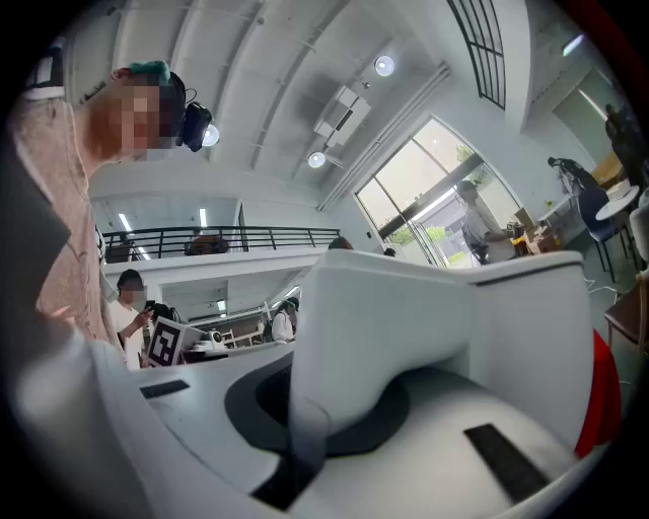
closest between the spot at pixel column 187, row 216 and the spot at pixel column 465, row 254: the spot at pixel column 465, row 254
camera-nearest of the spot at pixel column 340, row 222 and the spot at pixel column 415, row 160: the spot at pixel column 415, row 160
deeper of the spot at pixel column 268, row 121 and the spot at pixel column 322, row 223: the spot at pixel column 322, row 223
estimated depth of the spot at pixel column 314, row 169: 4.6 m
